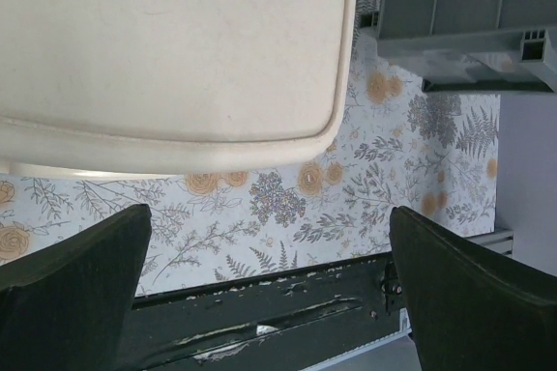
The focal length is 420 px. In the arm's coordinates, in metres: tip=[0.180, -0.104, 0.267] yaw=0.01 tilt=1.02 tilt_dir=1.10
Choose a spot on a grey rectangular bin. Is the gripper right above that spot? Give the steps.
Grey rectangular bin: pixel (532, 5)
Going straight down, the gripper lands at: (92, 174)
Error right in the picture ≈ 0.299 m
Error up in the picture ≈ 0.148 m
Picture right, in the arm's axes = (cos(yaw), sin(yaw)) = (cos(0.01), sin(0.01)) = (1.000, 0.010)
Picture up, in the arm's axes = (-sin(yaw), cos(yaw)) = (-0.010, 1.000)
Move = error right * picture right + error up * picture up = 0.299 * (1.000, 0.010) + 0.148 * (-0.010, 1.000) = (0.298, 0.151) m
Target = tip + move = (0.180, -0.104) + (0.298, 0.151) = (0.478, 0.047) m
Distance to move = sqrt(0.298^2 + 0.151^2) = 0.334 m
Lined up (within 0.02 m)? 0.334 >= 0.02, so no
